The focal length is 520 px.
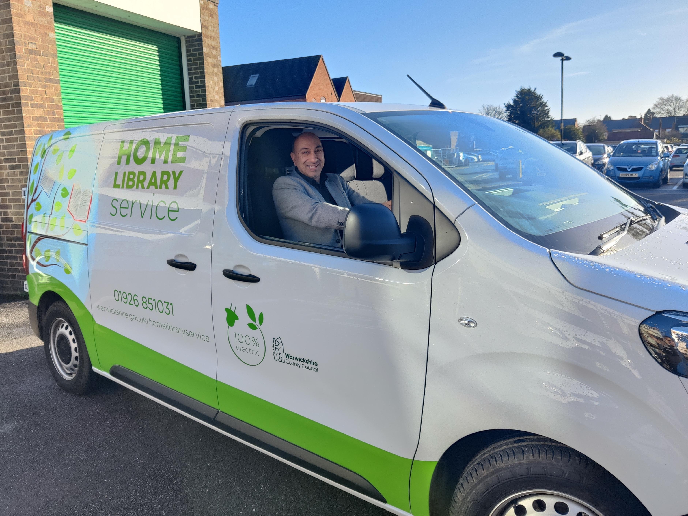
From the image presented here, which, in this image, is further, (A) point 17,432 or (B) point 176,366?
(A) point 17,432

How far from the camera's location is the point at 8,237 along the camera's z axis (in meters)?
7.51

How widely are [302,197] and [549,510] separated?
1.75 m

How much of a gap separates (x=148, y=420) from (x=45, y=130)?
549 cm

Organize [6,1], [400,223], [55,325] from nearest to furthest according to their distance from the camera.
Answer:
[400,223] → [55,325] → [6,1]

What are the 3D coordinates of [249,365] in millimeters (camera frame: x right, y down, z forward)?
(-472, 535, 2572)

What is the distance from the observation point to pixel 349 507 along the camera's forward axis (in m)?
2.71

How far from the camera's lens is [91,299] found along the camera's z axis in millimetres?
3519

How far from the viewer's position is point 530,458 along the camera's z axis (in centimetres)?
175

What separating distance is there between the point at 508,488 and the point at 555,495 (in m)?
0.15

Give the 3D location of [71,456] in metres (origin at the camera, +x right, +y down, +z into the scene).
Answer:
(-1.73, 1.26, 3.29)

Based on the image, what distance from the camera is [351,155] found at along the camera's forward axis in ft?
12.2

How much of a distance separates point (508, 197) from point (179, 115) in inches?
75.6

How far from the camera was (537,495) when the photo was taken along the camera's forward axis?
1.76m

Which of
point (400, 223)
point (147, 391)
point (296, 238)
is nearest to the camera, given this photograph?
point (400, 223)

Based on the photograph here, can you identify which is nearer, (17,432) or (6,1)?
(17,432)

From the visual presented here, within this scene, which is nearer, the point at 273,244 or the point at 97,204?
the point at 273,244

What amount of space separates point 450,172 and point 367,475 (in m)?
1.32

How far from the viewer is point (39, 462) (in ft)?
10.6

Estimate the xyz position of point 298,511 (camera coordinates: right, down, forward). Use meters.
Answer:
(-0.24, 1.32, 2.68)

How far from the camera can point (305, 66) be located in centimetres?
3699

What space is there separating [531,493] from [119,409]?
3151 millimetres

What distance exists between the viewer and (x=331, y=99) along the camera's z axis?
39.8 meters
